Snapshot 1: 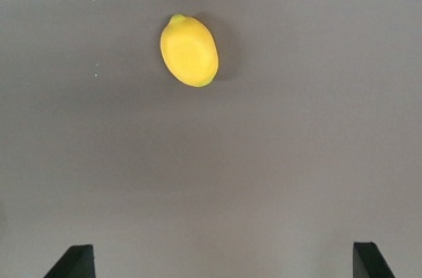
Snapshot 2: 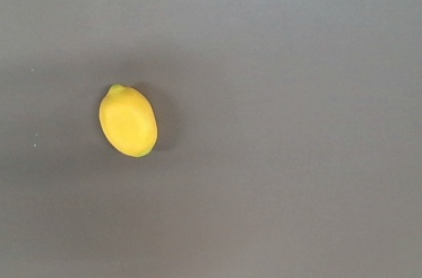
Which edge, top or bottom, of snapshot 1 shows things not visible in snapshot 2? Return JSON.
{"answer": "bottom"}
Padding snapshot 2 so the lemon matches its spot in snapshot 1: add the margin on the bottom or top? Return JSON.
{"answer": "bottom"}
